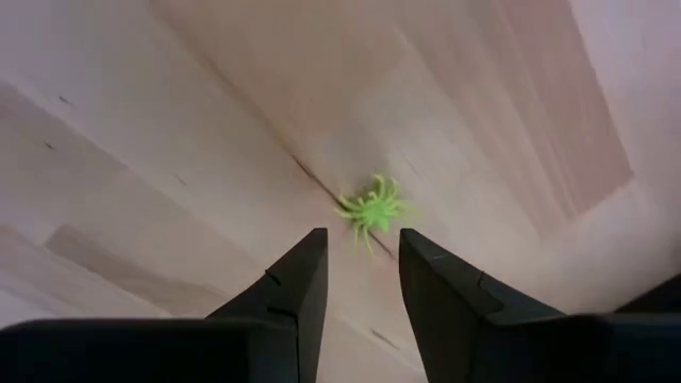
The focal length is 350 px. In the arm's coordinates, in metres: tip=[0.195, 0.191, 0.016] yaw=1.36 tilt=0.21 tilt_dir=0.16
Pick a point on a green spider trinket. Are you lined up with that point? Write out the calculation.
Green spider trinket: pixel (371, 209)
Spot straight below the gripper: (362, 208)
Offset right in the picture ~ 0.003 m
Offset up in the picture ~ 0.000 m
Picture right, in the arm's axes = (cos(yaw), sin(yaw)) = (cos(1.36), sin(1.36)) = (0.209, 0.978)
Picture up, in the arm's axes = (-sin(yaw), cos(yaw)) = (-0.978, 0.209)
Move = offset right * picture right + offset up * picture up = 0.003 * (0.209, 0.978) + 0.000 * (-0.978, 0.209) = (0.001, 0.003) m
New position = tip + move = (0.195, 0.191) + (0.001, 0.003) = (0.196, 0.194) m
Length of the move = sqrt(0.001**2 + 0.003**2) = 0.003 m
Lined up (within 0.02 m)? 0.003 < 0.02, so yes
